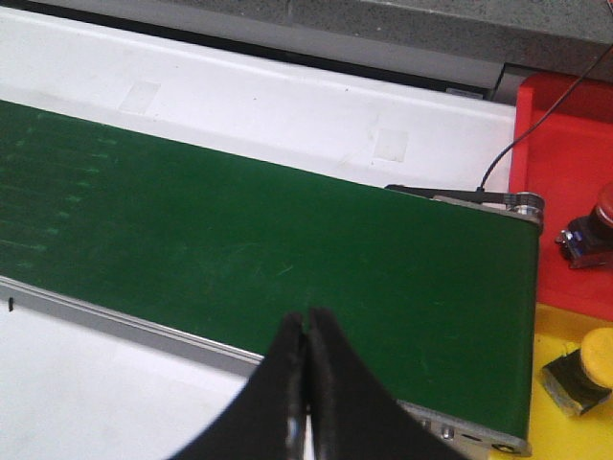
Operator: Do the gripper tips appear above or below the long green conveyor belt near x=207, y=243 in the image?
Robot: below
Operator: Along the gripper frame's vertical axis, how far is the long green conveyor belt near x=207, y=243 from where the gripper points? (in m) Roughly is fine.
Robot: 0.06 down
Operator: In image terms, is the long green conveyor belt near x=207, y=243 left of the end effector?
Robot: yep
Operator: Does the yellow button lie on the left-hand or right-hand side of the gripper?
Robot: right
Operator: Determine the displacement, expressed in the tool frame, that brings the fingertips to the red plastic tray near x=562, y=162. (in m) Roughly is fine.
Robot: 0.24 to the right, then 0.04 down, then 0.34 forward
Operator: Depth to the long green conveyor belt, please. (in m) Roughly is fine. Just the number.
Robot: 0.34
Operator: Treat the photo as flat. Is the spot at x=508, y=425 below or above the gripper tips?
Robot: below
